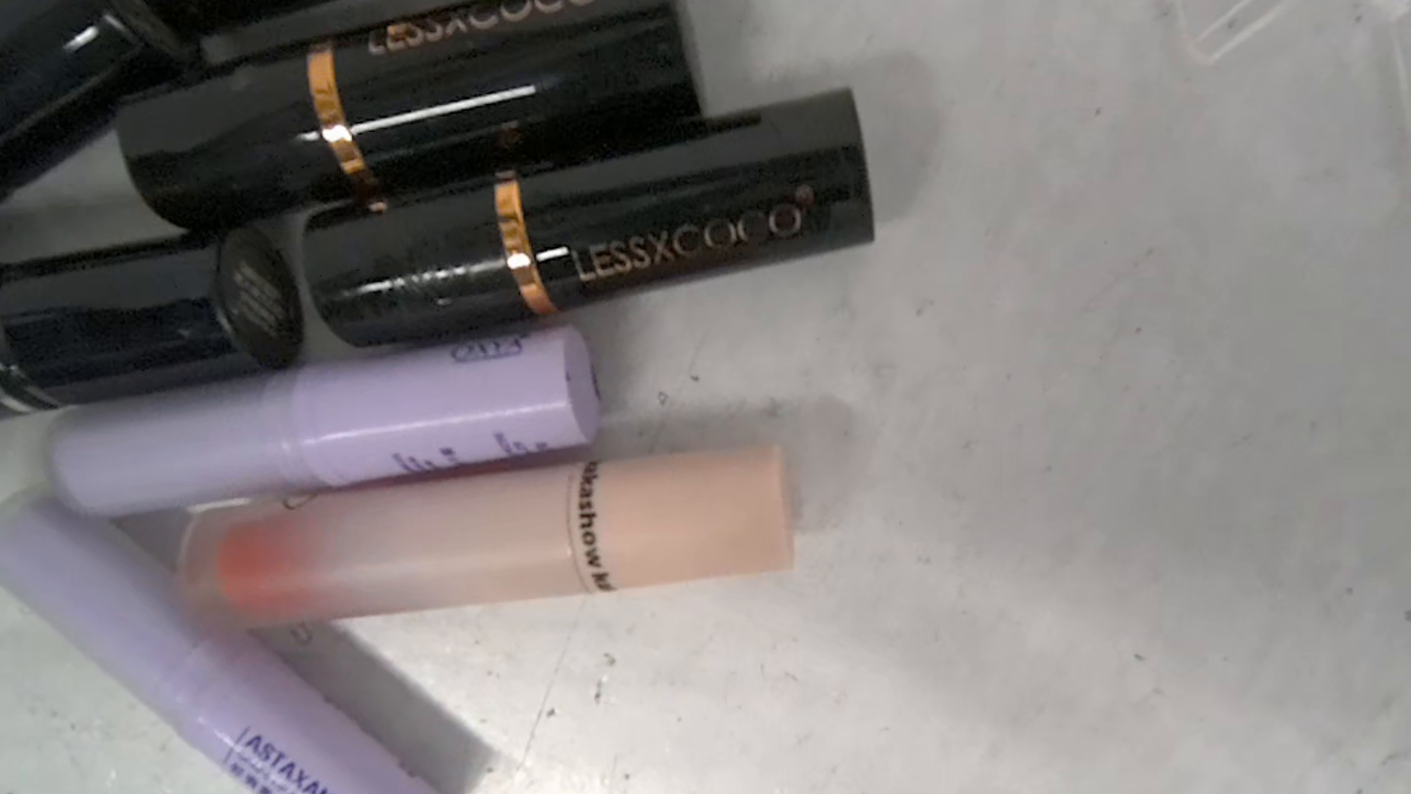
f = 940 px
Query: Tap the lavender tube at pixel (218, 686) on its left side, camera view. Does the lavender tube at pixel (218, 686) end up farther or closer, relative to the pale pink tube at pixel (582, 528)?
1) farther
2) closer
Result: 2
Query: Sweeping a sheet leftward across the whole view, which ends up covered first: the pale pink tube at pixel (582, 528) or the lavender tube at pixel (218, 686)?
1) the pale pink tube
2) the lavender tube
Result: 1
